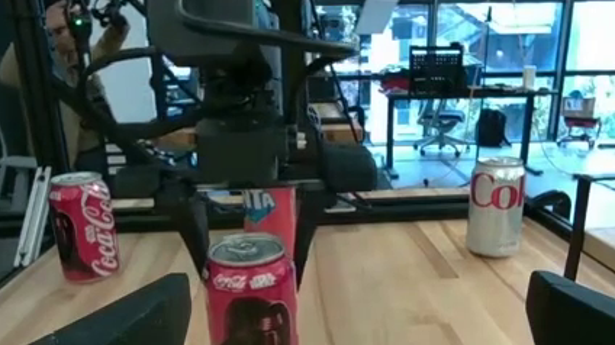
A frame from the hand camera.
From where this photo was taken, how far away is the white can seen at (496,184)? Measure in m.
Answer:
The range from the camera to the white can seen at (496,184) is 0.59 m.
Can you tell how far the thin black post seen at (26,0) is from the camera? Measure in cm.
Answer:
The thin black post seen at (26,0) sits 76 cm from the camera.
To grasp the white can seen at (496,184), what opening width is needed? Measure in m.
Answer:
To fit around the white can seen at (496,184), the fingers should spread 0.06 m.
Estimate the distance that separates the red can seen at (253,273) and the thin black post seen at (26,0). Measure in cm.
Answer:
The segment joining the red can seen at (253,273) and the thin black post seen at (26,0) has a length of 73 cm.
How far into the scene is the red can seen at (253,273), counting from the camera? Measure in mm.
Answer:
The range from the camera to the red can seen at (253,273) is 322 mm.
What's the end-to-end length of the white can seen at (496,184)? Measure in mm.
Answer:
The object referred to as the white can seen at (496,184) is roughly 129 mm long.
